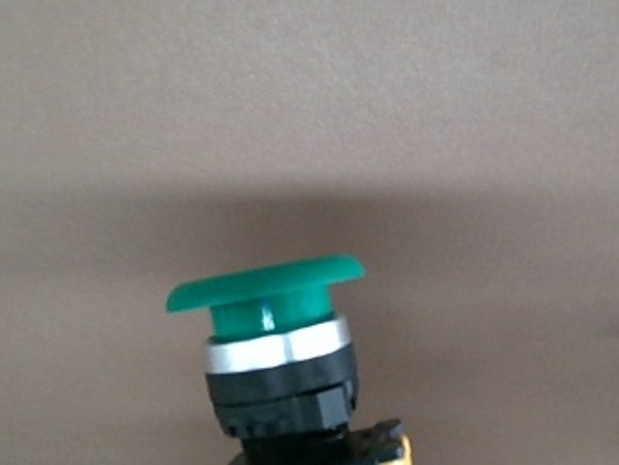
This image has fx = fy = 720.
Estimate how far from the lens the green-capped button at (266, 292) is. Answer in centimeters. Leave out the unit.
14
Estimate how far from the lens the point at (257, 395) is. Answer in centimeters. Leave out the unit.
14
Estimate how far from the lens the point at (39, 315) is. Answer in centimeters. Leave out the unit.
25
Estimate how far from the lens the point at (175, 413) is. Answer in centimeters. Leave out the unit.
25
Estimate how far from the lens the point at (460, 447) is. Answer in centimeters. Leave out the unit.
25
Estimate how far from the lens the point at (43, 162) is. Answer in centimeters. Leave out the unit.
24
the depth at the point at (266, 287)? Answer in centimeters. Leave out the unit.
14
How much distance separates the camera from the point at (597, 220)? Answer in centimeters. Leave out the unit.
23
